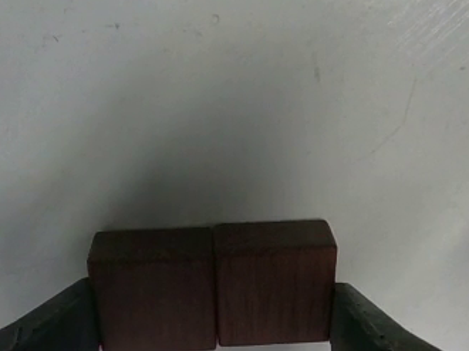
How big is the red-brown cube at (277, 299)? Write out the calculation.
Real size ≈ 3.1 cm
Opposite edges: (274, 222), (279, 342)
Size in the image = sqrt((279 - 274)^2 + (342 - 222)^2) = 120 px
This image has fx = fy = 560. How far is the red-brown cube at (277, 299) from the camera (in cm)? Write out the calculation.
Distance = focal length * real size / size in the image = 560 * 3.1 / 120 = 14.5 cm
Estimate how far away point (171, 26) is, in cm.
11.8
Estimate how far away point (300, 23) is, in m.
0.119
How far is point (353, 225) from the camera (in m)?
0.145
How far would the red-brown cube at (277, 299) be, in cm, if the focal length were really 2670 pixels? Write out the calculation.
Distance = focal length * real size / size in the image = 2670 * 3.1 / 120 = 69.0 cm
